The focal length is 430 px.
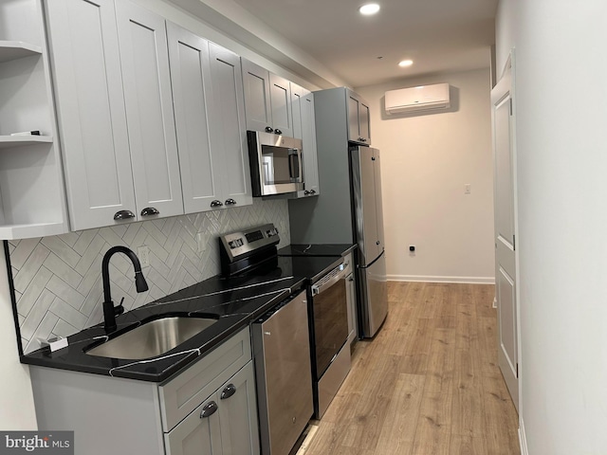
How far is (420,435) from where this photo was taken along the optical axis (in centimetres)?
243

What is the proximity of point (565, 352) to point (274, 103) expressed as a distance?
7.75 feet

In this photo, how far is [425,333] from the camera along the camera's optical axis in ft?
13.0

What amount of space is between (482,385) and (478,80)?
3707mm

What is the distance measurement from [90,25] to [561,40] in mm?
1531

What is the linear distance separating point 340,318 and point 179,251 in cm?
129

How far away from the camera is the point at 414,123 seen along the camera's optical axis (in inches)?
215

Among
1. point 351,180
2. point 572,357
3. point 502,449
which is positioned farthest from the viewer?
point 351,180

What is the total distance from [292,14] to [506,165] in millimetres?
1778

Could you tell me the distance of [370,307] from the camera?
3812 mm

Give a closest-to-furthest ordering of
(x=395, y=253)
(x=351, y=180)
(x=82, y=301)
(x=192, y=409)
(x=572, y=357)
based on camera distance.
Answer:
1. (x=572, y=357)
2. (x=192, y=409)
3. (x=82, y=301)
4. (x=351, y=180)
5. (x=395, y=253)

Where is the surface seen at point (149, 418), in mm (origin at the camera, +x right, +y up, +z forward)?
(-511, -633, 1413)

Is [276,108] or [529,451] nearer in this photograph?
[529,451]

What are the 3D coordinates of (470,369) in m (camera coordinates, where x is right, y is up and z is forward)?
(1.25, -1.06, 3.19)

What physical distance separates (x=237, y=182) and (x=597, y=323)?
6.43 ft

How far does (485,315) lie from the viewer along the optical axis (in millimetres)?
4309

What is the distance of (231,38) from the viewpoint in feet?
9.95

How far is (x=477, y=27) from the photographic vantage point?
357cm

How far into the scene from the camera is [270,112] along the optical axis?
9.55 ft

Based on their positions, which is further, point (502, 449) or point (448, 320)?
point (448, 320)

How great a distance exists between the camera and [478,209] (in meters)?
5.32

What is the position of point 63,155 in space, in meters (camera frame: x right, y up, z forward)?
(-0.81, 0.24, 1.44)

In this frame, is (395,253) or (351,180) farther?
(395,253)
